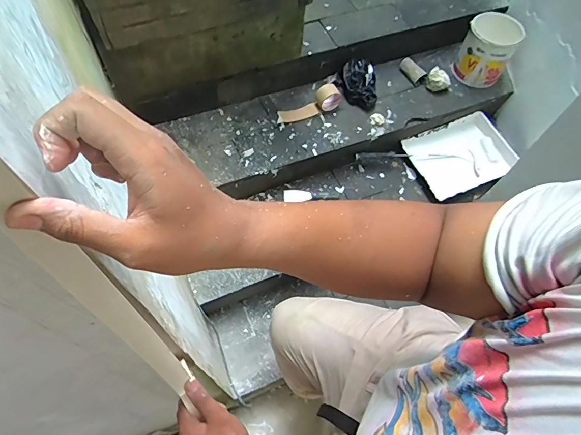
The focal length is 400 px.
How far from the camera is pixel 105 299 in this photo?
30.2 centimetres

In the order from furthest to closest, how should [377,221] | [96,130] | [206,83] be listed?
[206,83] > [377,221] > [96,130]

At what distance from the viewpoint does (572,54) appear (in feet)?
4.094

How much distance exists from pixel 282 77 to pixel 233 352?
933mm

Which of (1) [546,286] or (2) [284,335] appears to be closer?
(1) [546,286]

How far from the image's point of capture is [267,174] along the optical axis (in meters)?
1.273

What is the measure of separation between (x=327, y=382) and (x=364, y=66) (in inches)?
43.12

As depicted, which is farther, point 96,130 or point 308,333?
point 308,333

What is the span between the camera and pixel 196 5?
3.294ft

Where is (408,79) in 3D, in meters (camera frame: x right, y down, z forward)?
(0.441, -0.520, 1.488)

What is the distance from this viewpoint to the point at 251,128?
4.400 ft

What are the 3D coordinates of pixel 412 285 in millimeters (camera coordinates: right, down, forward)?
(116, 64, 377)

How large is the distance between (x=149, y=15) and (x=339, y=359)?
911mm

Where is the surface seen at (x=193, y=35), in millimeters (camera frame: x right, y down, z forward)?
(-268, -505, 1100)

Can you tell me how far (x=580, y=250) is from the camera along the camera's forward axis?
246 millimetres

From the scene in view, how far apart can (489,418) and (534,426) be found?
32 mm

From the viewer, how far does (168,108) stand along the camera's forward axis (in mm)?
1278

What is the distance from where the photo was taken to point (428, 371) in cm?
35.4

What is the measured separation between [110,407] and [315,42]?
1.236m

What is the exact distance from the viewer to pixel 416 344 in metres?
0.621

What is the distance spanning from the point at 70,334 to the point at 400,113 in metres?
1.302

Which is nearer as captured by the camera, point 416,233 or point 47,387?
point 416,233

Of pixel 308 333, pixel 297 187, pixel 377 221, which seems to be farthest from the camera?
pixel 297 187
